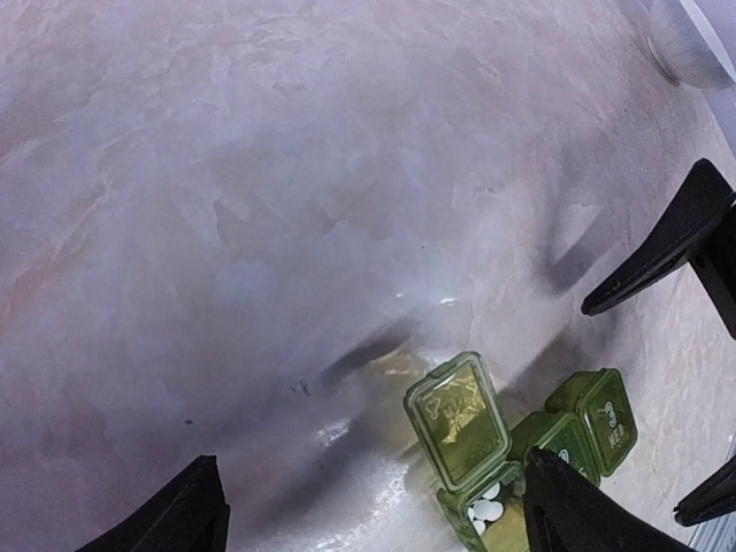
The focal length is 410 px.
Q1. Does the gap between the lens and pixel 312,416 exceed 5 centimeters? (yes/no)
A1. Yes

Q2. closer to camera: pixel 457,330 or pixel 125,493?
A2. Pixel 125,493, I think.

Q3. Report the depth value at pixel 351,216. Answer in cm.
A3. About 13.7 centimeters.

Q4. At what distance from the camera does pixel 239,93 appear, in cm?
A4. About 13.0 centimeters.

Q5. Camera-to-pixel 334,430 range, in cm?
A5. Its depth is about 12.2 centimeters.

